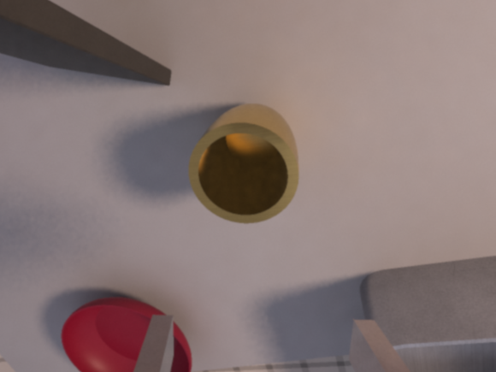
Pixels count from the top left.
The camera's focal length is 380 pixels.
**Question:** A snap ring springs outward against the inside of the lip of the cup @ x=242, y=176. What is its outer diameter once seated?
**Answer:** about 0.039 m

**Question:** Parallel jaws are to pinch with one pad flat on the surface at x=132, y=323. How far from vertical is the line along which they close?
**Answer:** about 0°

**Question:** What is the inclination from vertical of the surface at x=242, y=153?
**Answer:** about 90°

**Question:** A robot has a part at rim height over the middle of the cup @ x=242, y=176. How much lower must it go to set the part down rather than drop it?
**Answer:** about 0.046 m

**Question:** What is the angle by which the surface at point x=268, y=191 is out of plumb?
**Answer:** about 2°

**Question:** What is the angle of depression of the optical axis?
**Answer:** about 62°

